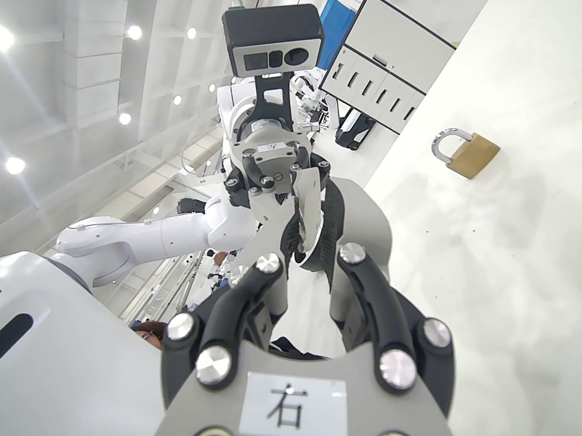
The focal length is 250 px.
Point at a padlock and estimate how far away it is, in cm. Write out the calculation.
Pixel: (477, 151)
Edge pixels: (451, 169), (473, 133)
Apparent size = sqrt((473 - 451)^2 + (169 - 133)^2) = 42 px
Real size ≈ 4.2 cm
Depth = focal length * real size / apparent size = 250 * 4.2 / 42 = 25.0 cm
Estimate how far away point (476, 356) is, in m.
0.181
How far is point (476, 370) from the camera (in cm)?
17.5
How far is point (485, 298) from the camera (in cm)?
19.5
